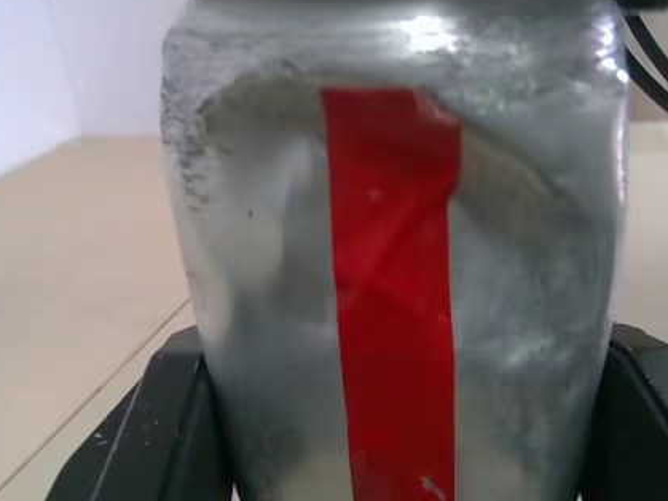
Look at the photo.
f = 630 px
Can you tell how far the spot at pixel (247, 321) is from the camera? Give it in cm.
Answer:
6.6 cm
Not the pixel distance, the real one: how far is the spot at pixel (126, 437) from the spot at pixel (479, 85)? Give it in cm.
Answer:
5.1 cm
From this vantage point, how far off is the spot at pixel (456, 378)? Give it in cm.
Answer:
6.4 cm
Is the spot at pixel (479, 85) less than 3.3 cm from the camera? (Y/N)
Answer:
N
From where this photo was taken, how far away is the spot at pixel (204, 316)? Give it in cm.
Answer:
7.0 cm
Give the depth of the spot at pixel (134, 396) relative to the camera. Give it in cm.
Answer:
7.3 cm
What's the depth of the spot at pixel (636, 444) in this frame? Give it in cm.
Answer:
6.9 cm
